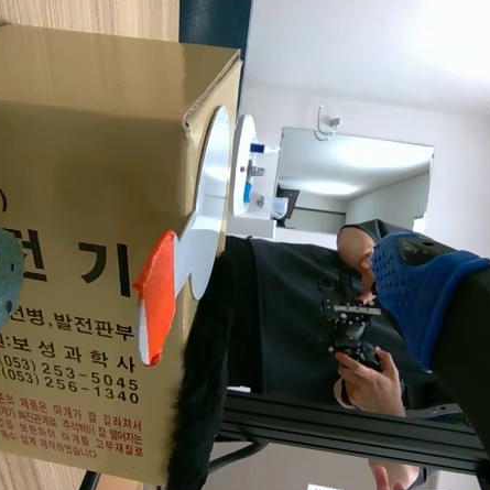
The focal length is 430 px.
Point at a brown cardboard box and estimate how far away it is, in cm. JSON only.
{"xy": [61, 138], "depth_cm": 11.1}
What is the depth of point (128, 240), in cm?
12.6
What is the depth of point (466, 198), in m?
2.620
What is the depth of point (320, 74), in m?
2.418
